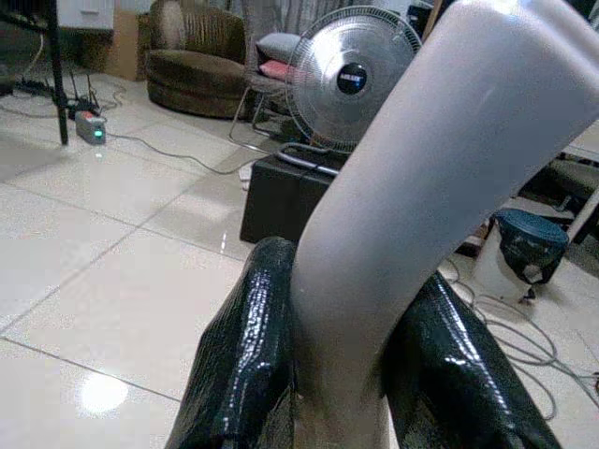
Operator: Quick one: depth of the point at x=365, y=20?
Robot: Approx. 109.7 centimeters.
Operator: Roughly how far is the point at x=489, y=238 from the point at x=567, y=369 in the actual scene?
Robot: Approx. 45.0 centimeters.
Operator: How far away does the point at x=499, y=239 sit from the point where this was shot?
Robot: Approx. 126.9 centimeters.
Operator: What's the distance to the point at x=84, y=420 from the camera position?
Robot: Approx. 68.1 centimeters.
